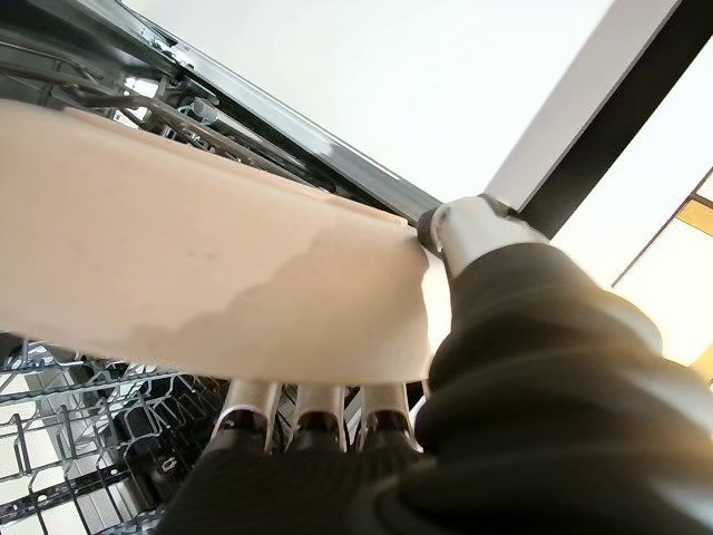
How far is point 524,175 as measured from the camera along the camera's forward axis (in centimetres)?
21.7

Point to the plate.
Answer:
[213,279]

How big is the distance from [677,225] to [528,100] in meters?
0.59

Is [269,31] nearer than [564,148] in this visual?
No

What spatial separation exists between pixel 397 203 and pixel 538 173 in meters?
0.10

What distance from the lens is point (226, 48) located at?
0.35 metres

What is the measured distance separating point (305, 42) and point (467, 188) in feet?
0.66

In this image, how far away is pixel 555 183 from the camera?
0.686ft

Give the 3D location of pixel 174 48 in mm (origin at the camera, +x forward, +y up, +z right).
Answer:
(407, 270, -216)

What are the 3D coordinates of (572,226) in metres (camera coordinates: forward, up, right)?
(0.207, 0.028, 0.132)

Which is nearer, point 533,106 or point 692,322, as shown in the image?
point 533,106

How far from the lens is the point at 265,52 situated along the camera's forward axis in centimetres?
32.6

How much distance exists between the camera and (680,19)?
181mm

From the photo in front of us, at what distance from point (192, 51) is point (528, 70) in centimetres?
36.6

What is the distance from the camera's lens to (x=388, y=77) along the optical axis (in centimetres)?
26.2

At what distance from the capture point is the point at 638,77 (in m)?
0.19

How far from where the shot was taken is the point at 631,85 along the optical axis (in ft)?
0.63
